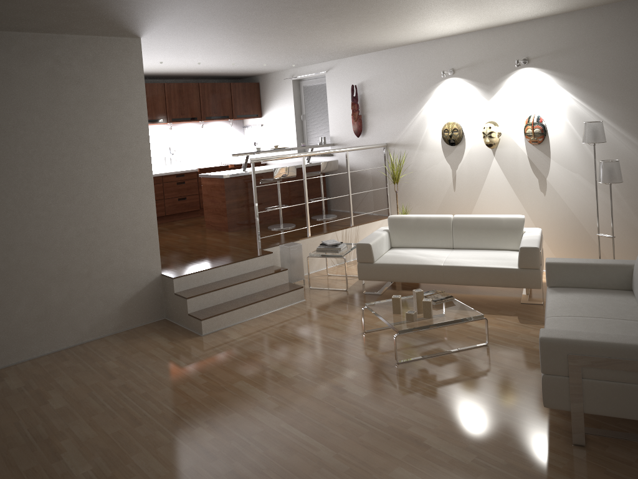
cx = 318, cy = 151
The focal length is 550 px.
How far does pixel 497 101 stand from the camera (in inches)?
251

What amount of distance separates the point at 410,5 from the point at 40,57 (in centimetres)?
327

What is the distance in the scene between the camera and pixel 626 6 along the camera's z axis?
527 cm

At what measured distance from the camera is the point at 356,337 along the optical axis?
4648 mm

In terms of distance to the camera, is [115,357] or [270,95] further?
[270,95]

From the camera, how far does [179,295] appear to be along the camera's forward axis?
5220 millimetres

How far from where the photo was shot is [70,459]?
3.15 m

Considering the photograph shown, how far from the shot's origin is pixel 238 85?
9.61 metres

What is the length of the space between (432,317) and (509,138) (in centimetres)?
282

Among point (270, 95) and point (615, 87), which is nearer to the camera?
point (615, 87)

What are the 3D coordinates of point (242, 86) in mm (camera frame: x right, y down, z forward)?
(-1362, -1162, 9655)

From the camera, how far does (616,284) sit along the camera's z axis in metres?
4.22

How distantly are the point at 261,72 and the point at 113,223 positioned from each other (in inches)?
186

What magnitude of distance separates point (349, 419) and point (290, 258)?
2.88 metres

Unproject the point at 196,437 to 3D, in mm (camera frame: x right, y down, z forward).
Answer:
(-738, 1719, 3290)

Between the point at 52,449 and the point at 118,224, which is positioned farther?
the point at 118,224

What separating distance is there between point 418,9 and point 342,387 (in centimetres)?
324

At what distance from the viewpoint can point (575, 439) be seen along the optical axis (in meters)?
2.93

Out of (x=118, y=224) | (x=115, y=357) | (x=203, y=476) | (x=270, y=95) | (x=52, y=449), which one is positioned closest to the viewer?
(x=203, y=476)

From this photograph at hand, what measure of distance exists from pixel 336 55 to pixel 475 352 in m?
4.75

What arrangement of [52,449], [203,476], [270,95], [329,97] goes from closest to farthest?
[203,476], [52,449], [329,97], [270,95]

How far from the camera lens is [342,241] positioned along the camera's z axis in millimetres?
7134

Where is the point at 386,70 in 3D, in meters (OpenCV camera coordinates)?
(0.94, -1.14, 7.62)
